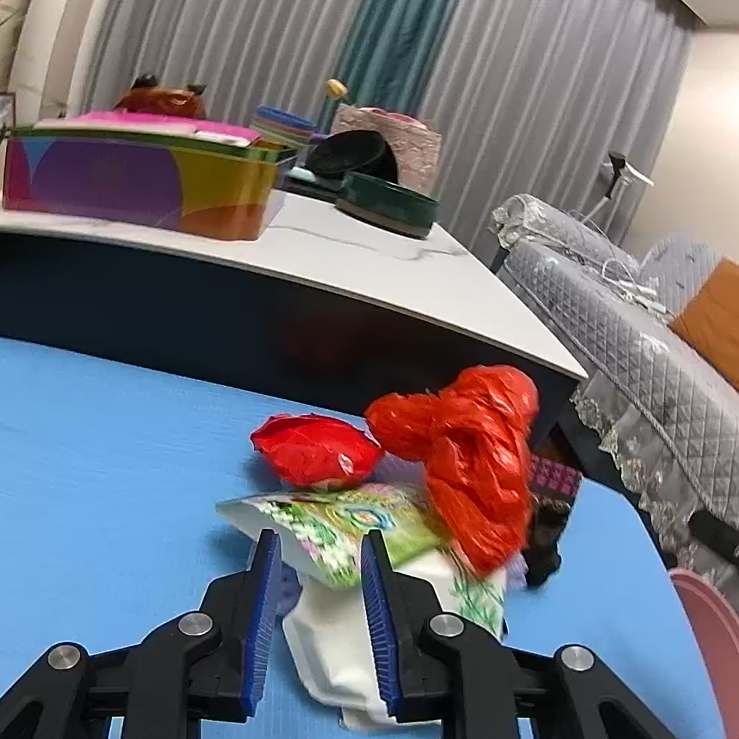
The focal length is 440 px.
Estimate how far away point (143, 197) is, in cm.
26.8
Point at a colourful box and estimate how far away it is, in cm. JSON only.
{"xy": [138, 183], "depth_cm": 26.1}
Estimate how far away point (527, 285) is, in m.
1.299
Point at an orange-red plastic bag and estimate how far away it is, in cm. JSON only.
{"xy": [471, 446], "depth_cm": 19.6}
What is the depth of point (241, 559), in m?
0.218
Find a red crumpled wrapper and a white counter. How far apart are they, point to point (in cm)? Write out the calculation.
Red crumpled wrapper: pixel (314, 449), depth: about 24.0 cm
White counter: pixel (322, 248), depth: about 34.9 cm
Gap in the image plane: about 16.7 cm
Depth gap = 34.9 - 24.0 = 10.9 cm
Distance = sqrt(gap in the image plane^2 + depth gap^2) = sqrt(16.7^2 + 10.9^2) = 19.9 cm
